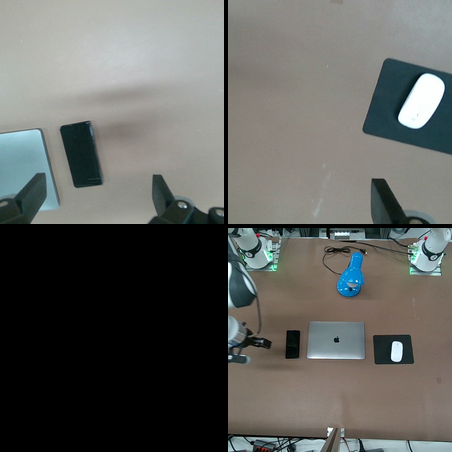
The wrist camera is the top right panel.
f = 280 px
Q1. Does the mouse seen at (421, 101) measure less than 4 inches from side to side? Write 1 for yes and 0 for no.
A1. 1

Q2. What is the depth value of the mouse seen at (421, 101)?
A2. 527 millimeters

